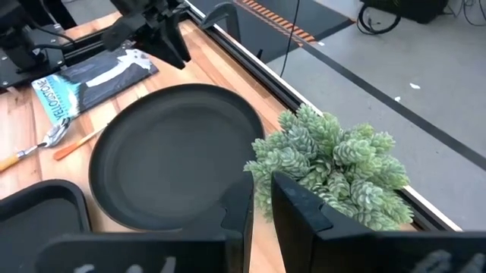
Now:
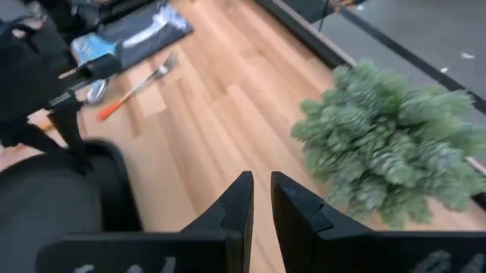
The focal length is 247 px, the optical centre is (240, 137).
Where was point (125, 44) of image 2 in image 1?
[89, 84]
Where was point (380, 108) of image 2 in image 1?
[318, 151]
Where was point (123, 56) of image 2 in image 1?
[86, 96]
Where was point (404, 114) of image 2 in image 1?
[337, 156]
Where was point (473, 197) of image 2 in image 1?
[411, 224]
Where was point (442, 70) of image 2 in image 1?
[396, 98]
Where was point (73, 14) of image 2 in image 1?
[35, 54]
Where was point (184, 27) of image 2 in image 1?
[149, 68]
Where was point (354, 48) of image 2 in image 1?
[317, 79]
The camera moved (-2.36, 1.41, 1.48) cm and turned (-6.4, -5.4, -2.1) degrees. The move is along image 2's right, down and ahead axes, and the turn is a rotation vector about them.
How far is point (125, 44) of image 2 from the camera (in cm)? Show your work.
Same point in image 1: (89, 84)
Lens distortion: small
Without the rotation = (89, 84) rotated by (6.4, 5.4, 2.1) degrees = (118, 53)
Parallax in y = 53 - 44 = 9 px, too small to triangulate
Depth by eye ≈ 49.5 cm
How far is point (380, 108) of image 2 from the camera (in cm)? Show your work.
Same point in image 1: (318, 151)
Lens distortion: small
Without the rotation = (318, 151) rotated by (6.4, 5.4, 2.1) degrees = (344, 127)
Parallax in x = 344 - 380 = -36 px
Pixels from centre = 344 - 240 = 104 px
Depth = (focal length × move right - pixels from centre × move ahead) / parallax = (247 × (-2.36) - 104 × 1.48) / (-36) = (-582.92 - 153.92) / (-36) = -736.84 / (-36) = 20.5 cm
